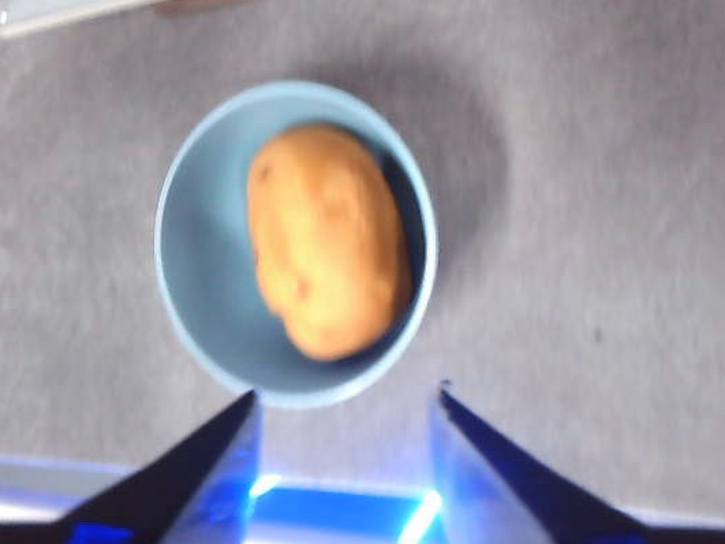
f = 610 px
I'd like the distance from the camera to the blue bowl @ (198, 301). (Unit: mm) roughly 262mm
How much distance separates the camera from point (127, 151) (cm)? roughly 32.5cm
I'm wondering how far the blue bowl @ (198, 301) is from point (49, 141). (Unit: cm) roughly 15.7cm
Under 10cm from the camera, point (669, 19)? no
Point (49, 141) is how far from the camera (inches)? roughly 13.5in
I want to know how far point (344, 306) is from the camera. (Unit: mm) roughly 227mm
